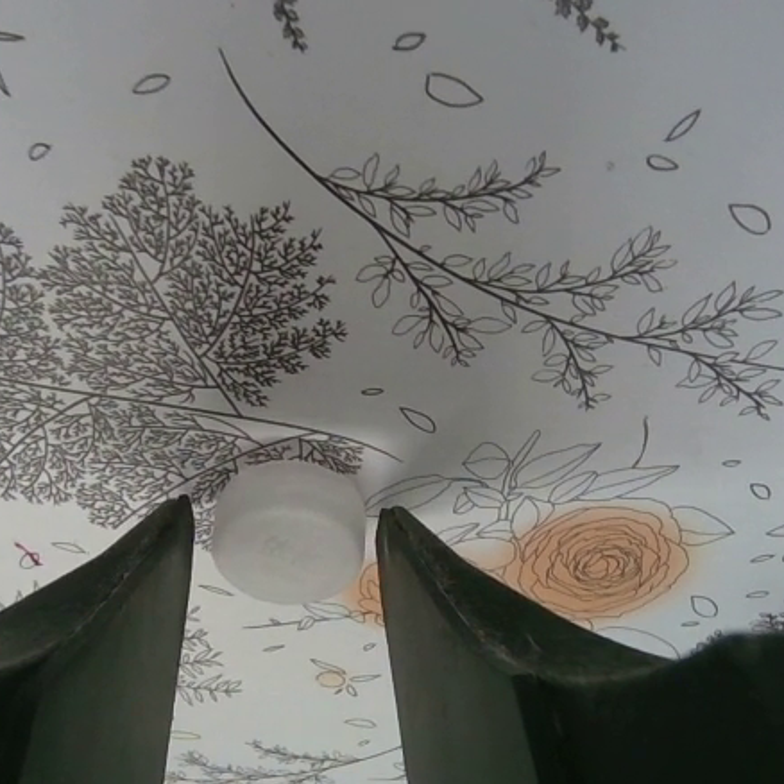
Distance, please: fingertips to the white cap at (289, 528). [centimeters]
0.6 cm

